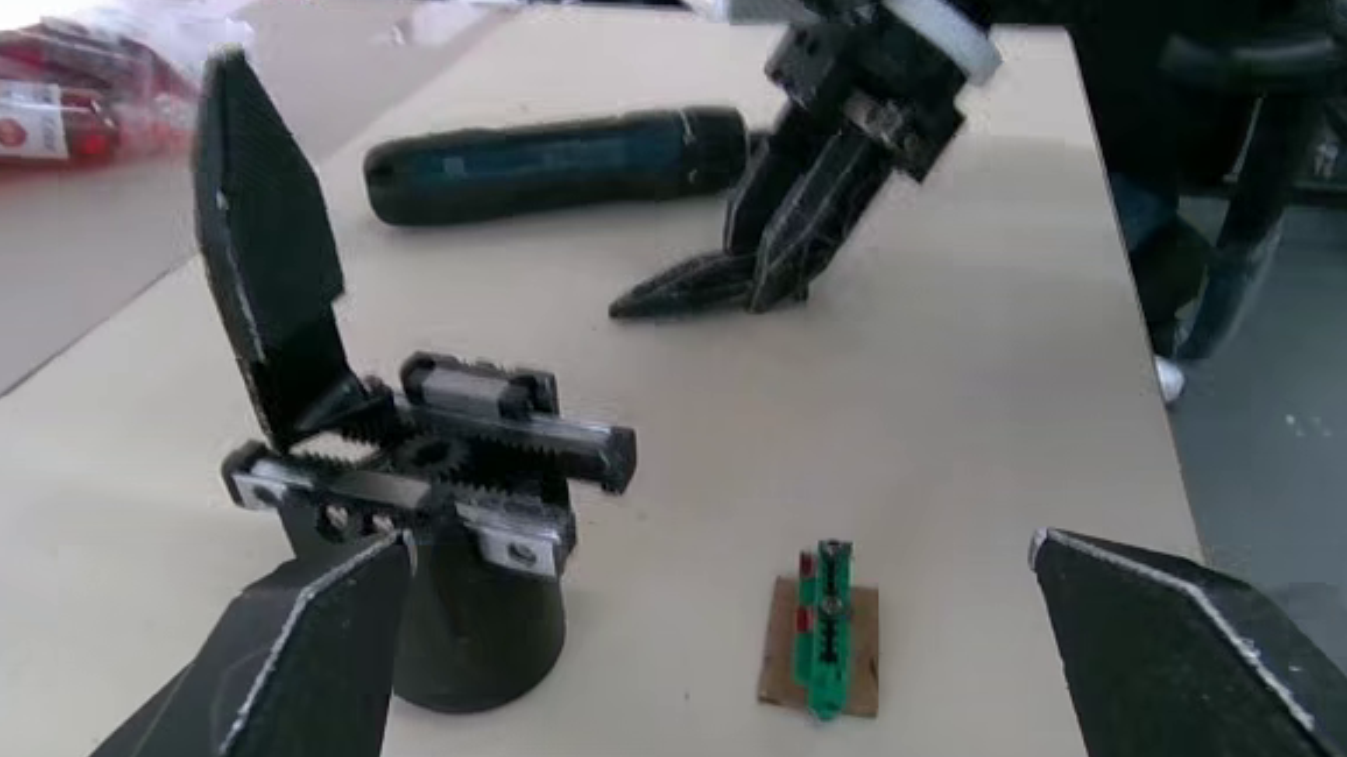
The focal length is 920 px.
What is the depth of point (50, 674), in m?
0.23
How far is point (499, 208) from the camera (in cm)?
40.8
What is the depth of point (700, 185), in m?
0.42
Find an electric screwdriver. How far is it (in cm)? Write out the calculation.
Position in the image: (551, 164)
Endpoints: (552, 123), (562, 206)
Apparent span = sqrt((562 - 552)^2 + (206 - 123)^2) = 84 px
Real span: about 3.5 cm
Distance = focal length * real span / apparent span = 920 * 3.5 / 84 = 38.3 cm
